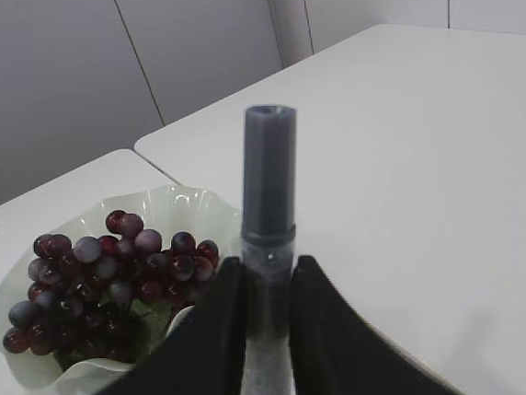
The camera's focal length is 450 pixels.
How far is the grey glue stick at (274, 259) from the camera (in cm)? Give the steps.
Real span ≈ 1.3 cm
Edges: (240, 258), (293, 260)
Apparent span = √((293 - 240)² + (260 - 258)²) = 53 px
Depth = focal length · real span / apparent span = 450 · 1.3 / 53 = 11.0 cm
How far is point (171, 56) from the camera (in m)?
1.108
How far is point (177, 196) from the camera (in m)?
0.468
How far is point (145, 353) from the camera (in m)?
0.358
